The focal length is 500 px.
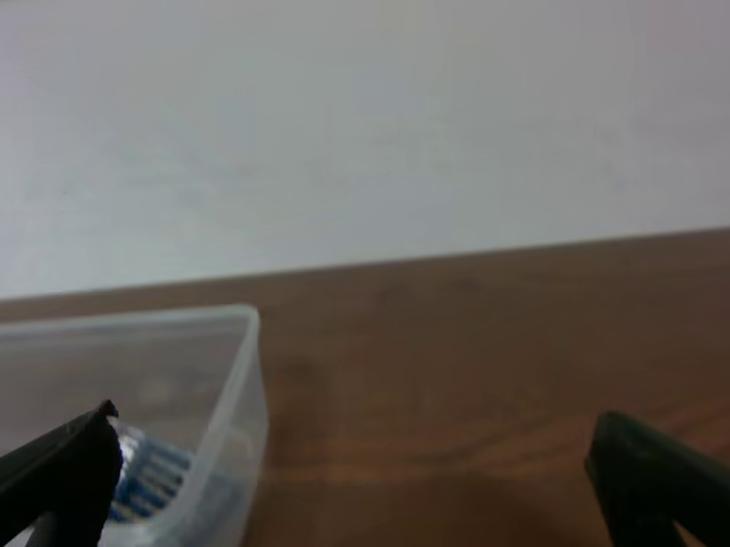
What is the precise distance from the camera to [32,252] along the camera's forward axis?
621 mm

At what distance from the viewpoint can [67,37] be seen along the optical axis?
51.0 centimetres

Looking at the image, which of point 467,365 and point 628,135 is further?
point 628,135

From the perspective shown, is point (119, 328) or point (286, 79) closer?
point (119, 328)

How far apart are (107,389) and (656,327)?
0.46 meters

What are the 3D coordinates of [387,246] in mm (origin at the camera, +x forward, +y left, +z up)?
(615, -27, 33)

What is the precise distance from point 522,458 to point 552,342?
5.52 inches

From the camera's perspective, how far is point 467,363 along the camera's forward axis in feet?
1.39

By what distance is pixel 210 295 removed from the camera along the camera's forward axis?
596mm

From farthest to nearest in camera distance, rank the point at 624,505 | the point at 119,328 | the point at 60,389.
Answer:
the point at 60,389 → the point at 119,328 → the point at 624,505

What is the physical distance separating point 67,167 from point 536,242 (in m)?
0.57

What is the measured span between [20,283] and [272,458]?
506mm

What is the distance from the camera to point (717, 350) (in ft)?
1.32

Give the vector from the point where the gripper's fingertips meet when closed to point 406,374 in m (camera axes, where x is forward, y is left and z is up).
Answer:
(0.324, -0.038, -0.051)

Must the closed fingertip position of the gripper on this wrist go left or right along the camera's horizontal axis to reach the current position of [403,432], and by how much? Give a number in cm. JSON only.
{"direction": "right", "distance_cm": 3.1}

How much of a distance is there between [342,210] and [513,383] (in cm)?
29.5

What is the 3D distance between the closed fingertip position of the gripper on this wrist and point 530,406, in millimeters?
309

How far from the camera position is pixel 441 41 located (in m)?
0.52

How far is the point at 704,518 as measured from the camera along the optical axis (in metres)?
0.07

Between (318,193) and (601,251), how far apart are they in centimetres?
34.0

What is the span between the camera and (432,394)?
394 millimetres

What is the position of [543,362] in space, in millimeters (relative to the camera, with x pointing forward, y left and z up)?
(414, -148, -74)

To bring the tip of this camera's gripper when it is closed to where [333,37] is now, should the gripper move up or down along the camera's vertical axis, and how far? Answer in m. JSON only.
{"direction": "up", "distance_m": 0.281}

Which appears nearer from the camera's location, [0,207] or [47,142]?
[47,142]

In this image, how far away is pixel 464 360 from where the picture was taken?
42.8 cm

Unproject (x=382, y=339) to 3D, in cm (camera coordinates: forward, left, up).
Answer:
(47.1, -1.6, -6.3)

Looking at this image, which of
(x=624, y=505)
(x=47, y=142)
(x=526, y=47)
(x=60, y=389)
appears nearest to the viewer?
(x=624, y=505)
